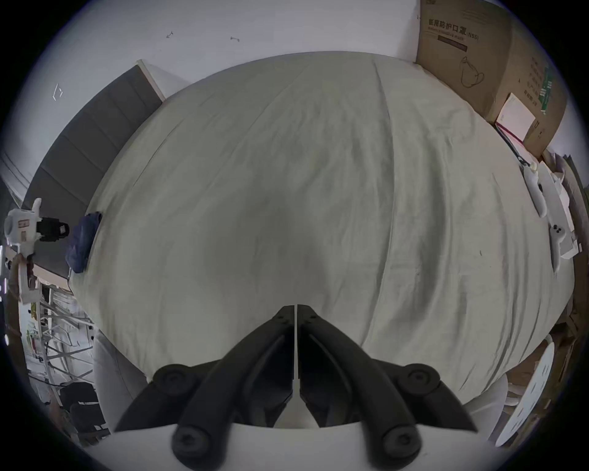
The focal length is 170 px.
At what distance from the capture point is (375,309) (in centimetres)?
12.9

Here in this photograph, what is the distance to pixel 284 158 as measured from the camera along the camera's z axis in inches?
8.07

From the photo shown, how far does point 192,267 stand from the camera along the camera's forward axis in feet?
0.56

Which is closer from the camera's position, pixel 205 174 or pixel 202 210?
pixel 202 210

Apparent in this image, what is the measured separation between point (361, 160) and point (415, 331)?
0.19 m

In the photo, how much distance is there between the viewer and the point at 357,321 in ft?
0.42

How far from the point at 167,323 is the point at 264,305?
0.427 feet

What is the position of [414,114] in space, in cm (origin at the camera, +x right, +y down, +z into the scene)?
(21.9, -22.2, 21.7)

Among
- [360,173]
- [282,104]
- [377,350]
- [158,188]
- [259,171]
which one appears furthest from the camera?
[282,104]

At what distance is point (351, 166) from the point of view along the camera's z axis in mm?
185

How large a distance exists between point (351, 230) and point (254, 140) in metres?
0.19

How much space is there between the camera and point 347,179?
179 mm

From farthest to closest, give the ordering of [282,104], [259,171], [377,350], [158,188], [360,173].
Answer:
[282,104]
[158,188]
[259,171]
[360,173]
[377,350]

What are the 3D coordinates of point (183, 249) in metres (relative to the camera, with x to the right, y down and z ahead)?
(-0.132, 0.016, 0.181)

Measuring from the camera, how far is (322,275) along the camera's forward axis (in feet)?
0.48

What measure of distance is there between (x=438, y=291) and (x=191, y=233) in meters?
0.27

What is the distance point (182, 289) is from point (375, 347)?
20.4 cm

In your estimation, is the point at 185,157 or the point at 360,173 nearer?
the point at 360,173

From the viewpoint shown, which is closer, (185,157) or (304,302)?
(304,302)

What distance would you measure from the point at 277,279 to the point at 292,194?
0.294 ft

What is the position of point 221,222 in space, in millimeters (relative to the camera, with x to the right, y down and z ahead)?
(-81, -15, 183)

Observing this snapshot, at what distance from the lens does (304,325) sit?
8.1 centimetres

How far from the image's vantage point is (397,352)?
0.11m
